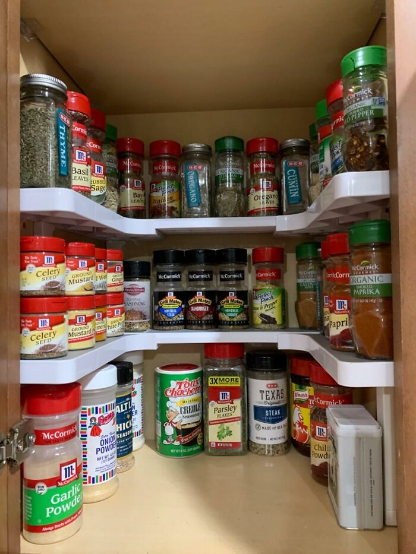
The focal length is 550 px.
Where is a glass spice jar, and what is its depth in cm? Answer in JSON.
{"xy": [371, 289], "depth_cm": 48.6}
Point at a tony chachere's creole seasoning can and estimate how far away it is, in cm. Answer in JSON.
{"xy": [178, 410], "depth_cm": 67.9}
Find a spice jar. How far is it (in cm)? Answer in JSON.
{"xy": [52, 464], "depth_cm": 50.9}
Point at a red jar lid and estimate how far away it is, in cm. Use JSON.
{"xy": [50, 399], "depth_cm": 50.4}
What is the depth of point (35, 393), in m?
0.505
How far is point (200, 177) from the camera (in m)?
0.716
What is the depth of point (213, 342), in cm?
68.6
